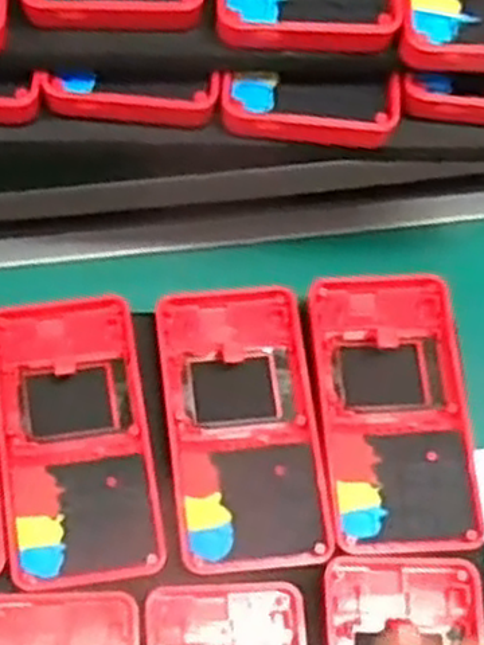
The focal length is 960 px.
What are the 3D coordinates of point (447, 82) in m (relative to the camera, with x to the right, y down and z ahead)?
(0.072, -0.085, 0.358)

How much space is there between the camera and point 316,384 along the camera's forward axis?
41.5 centimetres

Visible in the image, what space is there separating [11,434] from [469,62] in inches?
8.85

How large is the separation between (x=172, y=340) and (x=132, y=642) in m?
0.130

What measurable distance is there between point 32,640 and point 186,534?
7.3 centimetres

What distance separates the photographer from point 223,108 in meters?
0.340

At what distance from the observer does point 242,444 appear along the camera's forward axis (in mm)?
405

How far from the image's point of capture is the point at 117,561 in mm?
375

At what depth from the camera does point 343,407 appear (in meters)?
0.417

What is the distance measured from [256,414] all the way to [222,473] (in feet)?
0.135

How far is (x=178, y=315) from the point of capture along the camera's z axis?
0.423 meters

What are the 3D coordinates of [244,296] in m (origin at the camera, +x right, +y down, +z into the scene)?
(0.000, -0.011, 0.430)

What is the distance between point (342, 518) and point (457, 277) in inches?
6.57

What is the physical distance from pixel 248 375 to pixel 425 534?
0.336 ft

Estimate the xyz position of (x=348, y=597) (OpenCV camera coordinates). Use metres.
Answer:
(0.043, 0.111, 0.386)

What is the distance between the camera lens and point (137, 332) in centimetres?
41.5

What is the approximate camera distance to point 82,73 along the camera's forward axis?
0.343m

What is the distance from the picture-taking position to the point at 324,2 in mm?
338
